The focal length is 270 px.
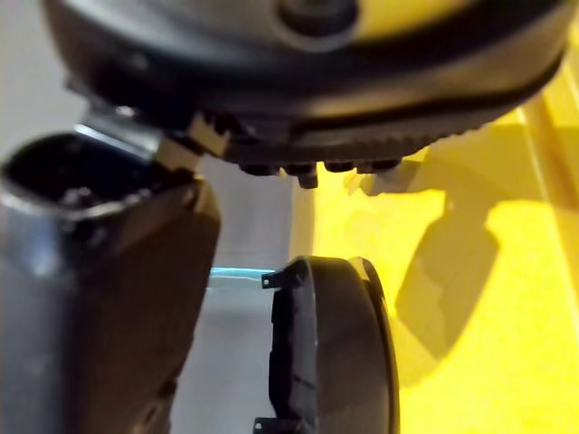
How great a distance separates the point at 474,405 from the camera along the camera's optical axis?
10.0 centimetres

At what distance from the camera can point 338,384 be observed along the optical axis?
0.095m

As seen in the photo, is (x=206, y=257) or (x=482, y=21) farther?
(x=206, y=257)

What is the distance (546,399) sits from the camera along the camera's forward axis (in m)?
0.078

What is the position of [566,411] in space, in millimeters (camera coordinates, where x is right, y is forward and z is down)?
(76, 73, 53)

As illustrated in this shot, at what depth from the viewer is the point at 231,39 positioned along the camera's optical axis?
45 mm

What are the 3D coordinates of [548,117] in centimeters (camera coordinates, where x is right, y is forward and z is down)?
(8.4, 8.9, -3.5)

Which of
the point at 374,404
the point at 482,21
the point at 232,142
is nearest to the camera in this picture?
the point at 482,21

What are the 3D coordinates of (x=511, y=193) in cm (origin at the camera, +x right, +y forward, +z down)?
(7.7, 9.7, -1.0)

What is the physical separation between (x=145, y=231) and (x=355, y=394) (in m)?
0.089

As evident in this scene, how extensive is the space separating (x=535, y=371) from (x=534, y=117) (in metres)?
0.082

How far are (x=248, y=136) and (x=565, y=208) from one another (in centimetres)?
9.7

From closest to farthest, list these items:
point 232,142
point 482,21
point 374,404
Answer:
point 482,21 < point 232,142 < point 374,404

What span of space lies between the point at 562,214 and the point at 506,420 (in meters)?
0.069

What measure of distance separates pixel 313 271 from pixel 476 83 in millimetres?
85

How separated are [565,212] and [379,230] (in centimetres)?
6.2

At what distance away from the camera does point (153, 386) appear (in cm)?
6.3

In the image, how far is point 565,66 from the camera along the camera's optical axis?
83 millimetres

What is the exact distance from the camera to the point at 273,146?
68 millimetres

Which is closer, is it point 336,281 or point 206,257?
point 206,257

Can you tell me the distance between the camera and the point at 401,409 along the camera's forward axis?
99 mm

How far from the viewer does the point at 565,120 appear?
0.084m
